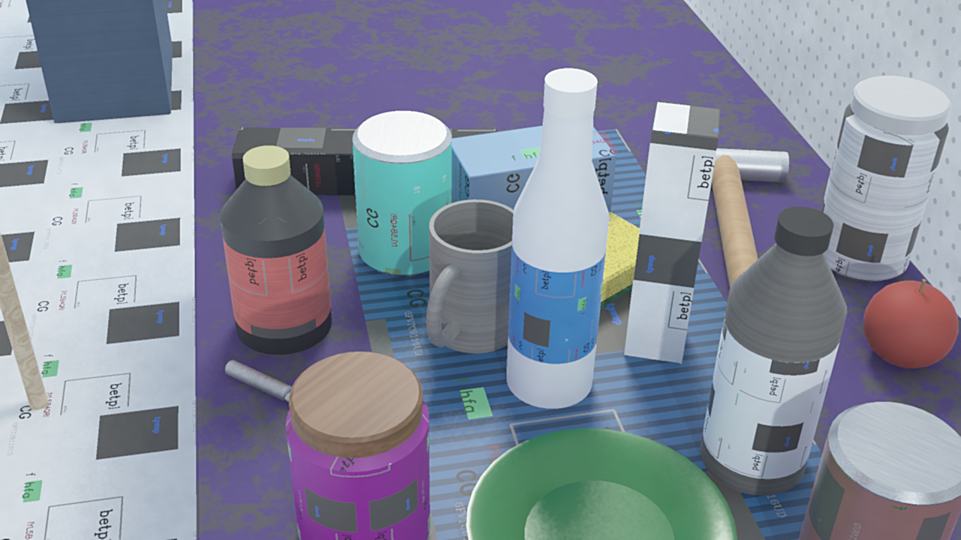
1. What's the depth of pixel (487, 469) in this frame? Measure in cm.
69.8
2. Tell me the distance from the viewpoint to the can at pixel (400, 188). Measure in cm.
83.0
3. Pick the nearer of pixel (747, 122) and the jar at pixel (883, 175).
jar at pixel (883, 175)
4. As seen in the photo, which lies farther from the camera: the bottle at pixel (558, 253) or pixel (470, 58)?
pixel (470, 58)
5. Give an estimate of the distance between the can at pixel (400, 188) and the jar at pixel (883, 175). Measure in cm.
35.3
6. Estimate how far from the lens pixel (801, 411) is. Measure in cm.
66.6
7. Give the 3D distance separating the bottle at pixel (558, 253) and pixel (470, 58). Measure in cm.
55.2
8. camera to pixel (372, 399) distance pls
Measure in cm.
60.6
